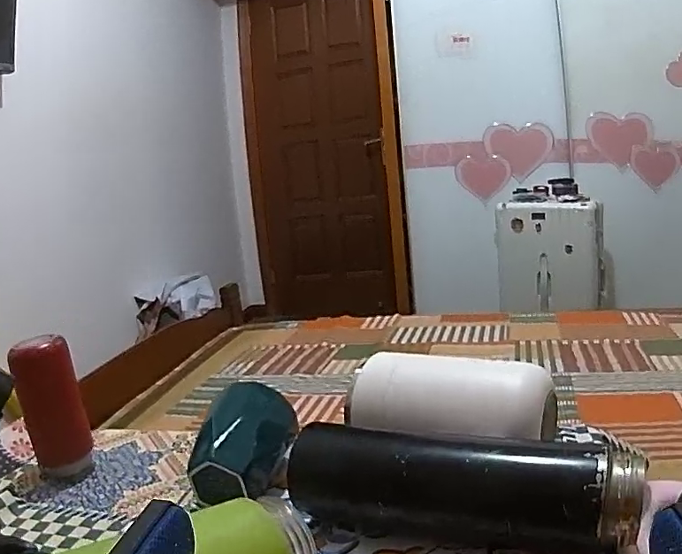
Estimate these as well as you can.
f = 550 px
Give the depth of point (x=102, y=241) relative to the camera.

Somewhere near 193.7 centimetres.

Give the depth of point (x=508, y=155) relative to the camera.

Somewhere near 212.6 centimetres.

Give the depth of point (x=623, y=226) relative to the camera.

Somewhere near 203.0 centimetres.

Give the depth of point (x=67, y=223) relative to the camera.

Somewhere near 175.2 centimetres.

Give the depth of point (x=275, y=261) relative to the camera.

Somewhere near 314.0 centimetres.

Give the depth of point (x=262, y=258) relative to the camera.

Somewhere near 313.6 centimetres.

